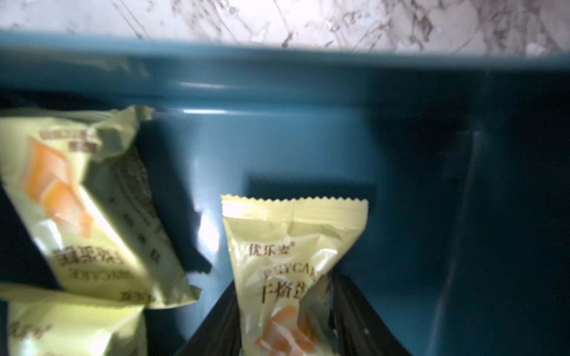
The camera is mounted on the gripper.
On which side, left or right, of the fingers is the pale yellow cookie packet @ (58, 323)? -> Left.
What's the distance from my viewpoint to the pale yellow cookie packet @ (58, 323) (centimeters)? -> Approximately 6.4 centimeters.
